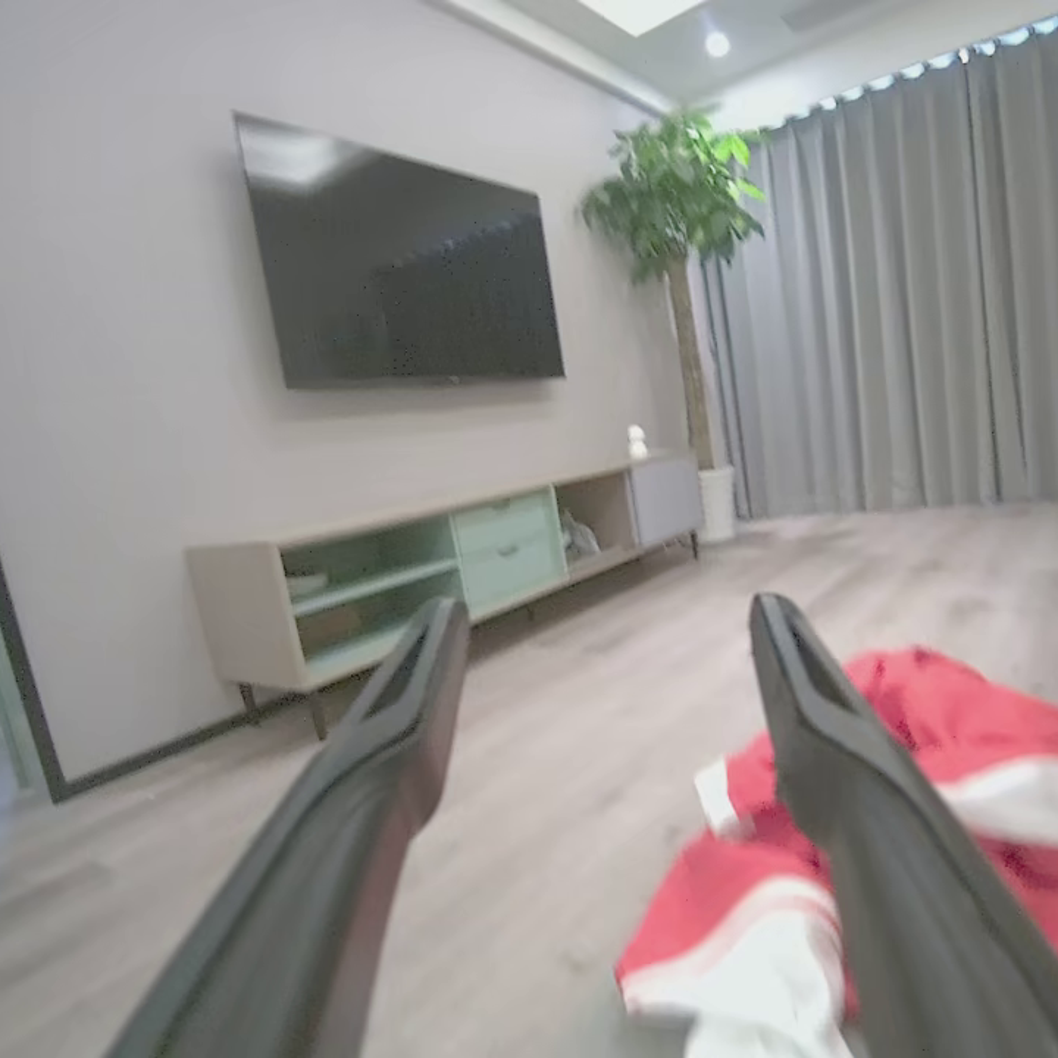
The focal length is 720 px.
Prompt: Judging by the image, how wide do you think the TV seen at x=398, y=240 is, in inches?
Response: 28.0 in wide.

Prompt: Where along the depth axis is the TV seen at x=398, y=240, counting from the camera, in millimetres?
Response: 2236 mm, roughly.

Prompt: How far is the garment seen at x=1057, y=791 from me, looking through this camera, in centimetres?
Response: Maybe 29.7 cm.

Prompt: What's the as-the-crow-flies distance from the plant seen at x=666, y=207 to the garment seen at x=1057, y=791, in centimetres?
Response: They're about 324.7 cm apart.

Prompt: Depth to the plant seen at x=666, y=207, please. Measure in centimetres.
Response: Its depth is about 310.4 cm.

